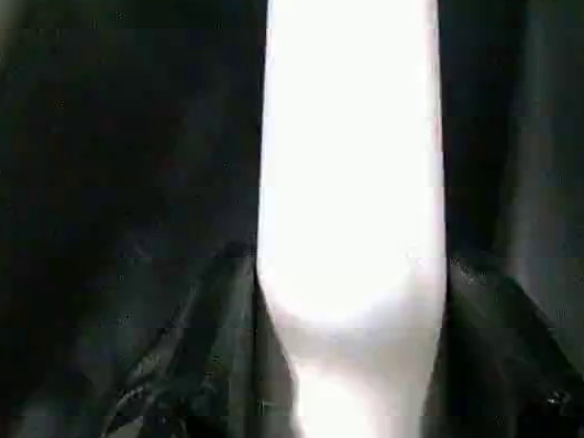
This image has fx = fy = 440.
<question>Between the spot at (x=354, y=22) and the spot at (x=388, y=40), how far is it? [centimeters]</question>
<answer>1 cm.</answer>
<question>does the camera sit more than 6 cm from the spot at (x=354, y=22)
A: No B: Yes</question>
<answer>B</answer>
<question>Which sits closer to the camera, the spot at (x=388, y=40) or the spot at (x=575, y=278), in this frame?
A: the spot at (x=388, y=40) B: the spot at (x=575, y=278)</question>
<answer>A</answer>
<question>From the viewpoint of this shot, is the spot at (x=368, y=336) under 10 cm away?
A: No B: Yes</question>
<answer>B</answer>
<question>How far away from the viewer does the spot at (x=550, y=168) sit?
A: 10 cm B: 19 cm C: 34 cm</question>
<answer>B</answer>
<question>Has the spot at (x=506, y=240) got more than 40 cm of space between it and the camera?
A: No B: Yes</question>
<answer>A</answer>
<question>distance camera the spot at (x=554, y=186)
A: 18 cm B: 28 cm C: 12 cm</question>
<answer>A</answer>
